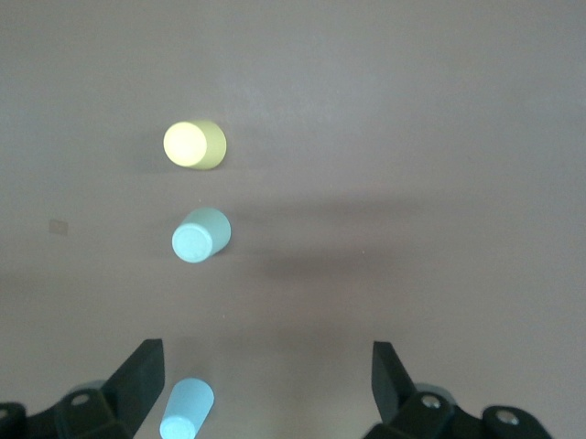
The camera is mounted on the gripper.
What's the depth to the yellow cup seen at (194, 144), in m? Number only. 0.458
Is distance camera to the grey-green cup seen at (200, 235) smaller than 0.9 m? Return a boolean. True
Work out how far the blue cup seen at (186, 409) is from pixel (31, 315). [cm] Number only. 31.1
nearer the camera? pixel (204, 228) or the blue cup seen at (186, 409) pixel (204, 228)
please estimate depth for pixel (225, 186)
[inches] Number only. 21.7
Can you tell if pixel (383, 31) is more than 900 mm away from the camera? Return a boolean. False
